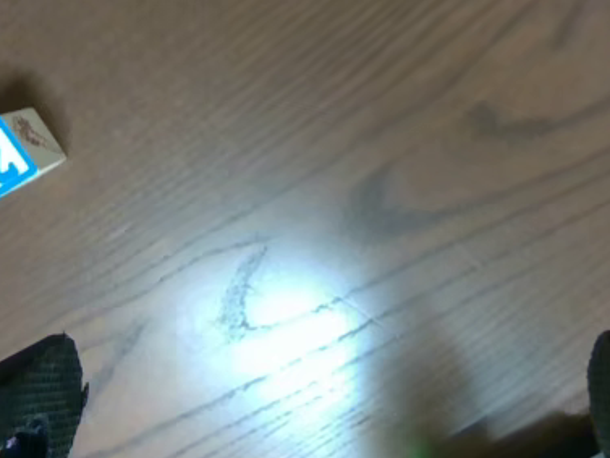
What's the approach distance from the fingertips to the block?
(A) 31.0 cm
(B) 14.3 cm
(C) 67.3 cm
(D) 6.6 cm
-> (B)
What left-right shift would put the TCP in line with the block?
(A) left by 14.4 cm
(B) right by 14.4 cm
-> (A)
